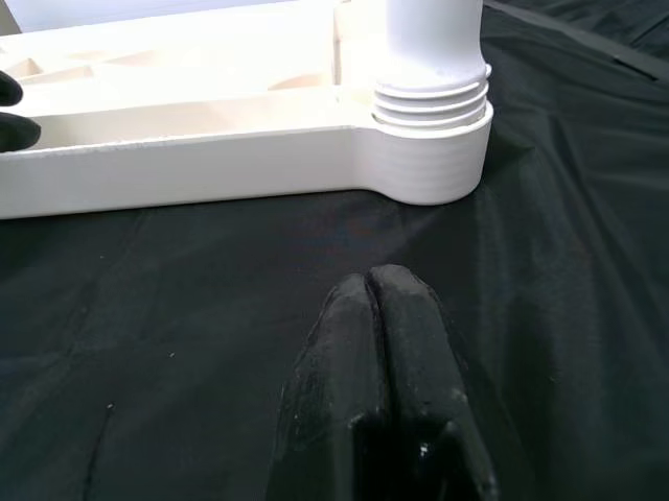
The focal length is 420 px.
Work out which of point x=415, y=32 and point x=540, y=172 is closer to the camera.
point x=415, y=32
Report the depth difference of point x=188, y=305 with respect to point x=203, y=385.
2.9 cm
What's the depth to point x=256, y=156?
19.9 cm
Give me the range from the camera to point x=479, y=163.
19.1 cm
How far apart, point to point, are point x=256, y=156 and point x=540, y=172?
14.1 cm
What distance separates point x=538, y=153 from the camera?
22.3 cm
